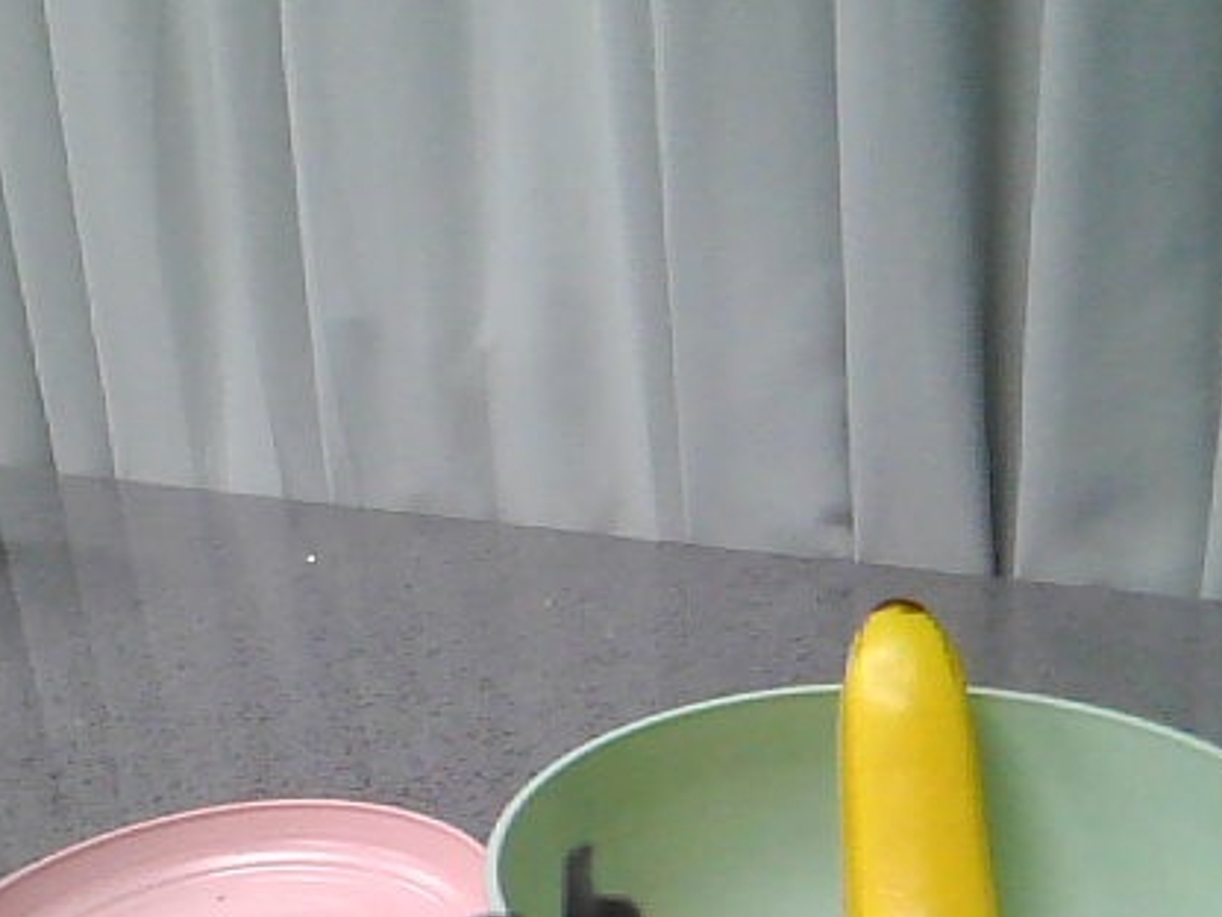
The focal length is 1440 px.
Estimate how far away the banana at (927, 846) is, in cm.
38.2
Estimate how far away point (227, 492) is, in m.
1.206
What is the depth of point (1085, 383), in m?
0.773
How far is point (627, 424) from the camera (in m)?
0.947
